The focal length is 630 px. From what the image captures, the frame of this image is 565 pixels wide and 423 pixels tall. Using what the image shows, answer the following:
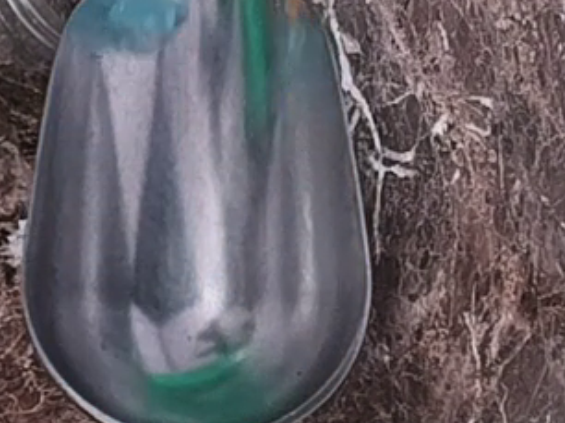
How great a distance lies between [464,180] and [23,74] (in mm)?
240

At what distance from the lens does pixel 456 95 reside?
0.329 meters

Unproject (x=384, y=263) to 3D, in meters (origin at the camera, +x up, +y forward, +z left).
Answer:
(-0.026, 0.312, -0.051)

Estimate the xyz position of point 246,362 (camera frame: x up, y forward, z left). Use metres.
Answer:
(-0.025, 0.104, 0.006)

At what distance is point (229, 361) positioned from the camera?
0.340 ft

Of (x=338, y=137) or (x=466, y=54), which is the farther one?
(x=466, y=54)

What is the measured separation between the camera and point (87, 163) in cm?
11.4

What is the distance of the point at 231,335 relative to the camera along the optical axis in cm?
10.6

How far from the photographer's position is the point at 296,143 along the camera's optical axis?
122 mm

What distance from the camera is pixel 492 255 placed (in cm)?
37.0

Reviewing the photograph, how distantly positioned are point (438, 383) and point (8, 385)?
24.5 centimetres

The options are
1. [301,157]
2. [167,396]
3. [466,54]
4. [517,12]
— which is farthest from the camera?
[517,12]

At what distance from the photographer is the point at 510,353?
0.404m

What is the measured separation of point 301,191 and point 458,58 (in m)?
0.240

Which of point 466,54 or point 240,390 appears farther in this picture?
point 466,54

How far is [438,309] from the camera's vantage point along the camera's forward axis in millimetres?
345

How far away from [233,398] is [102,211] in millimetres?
40

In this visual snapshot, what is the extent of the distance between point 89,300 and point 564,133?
0.385m

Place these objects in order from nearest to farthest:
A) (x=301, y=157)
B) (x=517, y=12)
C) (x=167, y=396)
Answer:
(x=167, y=396) < (x=301, y=157) < (x=517, y=12)

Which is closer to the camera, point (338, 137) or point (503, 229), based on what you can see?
point (338, 137)

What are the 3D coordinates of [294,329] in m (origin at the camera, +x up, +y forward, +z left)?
(-0.020, 0.108, -0.002)

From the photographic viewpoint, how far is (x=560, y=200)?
41.6 cm

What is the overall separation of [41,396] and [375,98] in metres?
0.195
